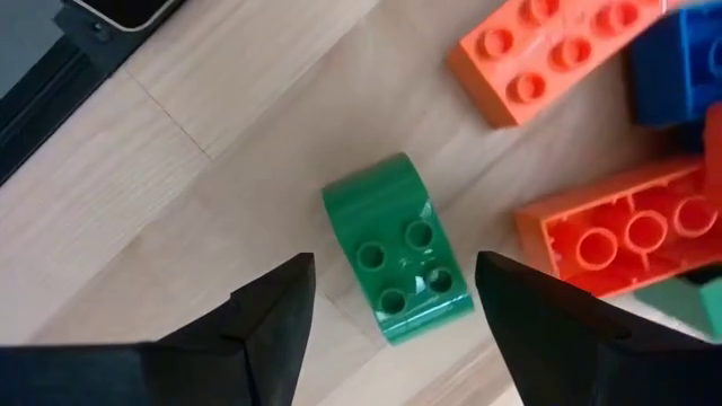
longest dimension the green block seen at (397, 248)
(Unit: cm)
5.4 centimetres.
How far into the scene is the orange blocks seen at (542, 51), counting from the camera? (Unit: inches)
4.3 inches.
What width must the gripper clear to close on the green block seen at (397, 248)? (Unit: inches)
1.1 inches.
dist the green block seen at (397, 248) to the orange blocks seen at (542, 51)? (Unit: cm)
7.3 centimetres.
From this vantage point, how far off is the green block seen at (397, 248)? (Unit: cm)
10.9 centimetres.
